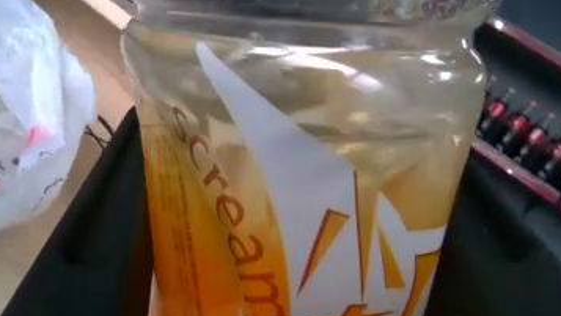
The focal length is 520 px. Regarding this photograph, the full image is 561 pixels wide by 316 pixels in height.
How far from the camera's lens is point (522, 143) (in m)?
1.72

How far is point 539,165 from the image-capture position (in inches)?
67.36

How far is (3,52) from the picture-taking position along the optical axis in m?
0.44

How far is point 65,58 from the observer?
0.44 metres

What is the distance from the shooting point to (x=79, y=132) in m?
0.41

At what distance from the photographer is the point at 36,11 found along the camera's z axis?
0.45 m

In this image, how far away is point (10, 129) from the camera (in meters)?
0.45

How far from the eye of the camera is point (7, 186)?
33.9cm
